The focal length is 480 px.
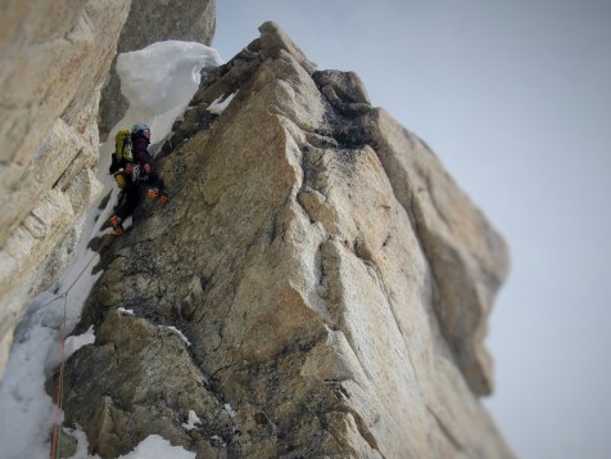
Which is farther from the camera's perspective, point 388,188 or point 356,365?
point 388,188

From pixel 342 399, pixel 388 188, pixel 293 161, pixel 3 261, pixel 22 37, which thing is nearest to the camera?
pixel 22 37

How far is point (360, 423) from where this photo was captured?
9.71 m

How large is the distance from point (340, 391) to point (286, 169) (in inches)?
223

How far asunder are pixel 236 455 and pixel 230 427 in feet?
1.97

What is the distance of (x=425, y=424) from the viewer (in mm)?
12658

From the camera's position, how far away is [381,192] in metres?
14.5

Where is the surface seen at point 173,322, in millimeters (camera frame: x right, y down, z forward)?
(-3255, 2285, 11549)

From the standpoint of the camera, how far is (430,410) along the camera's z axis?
13.6 meters

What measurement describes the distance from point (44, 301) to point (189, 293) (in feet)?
14.5

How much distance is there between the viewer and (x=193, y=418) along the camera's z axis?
396 inches

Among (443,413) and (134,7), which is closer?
(443,413)

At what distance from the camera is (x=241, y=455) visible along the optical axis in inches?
382

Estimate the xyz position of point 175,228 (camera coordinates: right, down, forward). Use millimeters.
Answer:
(-3582, -30, 13008)

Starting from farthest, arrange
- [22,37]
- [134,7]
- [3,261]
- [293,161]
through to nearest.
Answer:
1. [134,7]
2. [293,161]
3. [3,261]
4. [22,37]

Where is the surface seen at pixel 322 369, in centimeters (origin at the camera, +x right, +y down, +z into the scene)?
(36, 295, 1001)

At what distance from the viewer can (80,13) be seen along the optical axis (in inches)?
258

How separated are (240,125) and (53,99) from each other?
7381mm

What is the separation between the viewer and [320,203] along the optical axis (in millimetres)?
12161

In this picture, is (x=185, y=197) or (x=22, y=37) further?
(x=185, y=197)

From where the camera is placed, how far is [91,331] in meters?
11.7

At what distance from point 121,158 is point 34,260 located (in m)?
6.82

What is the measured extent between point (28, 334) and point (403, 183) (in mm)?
11683
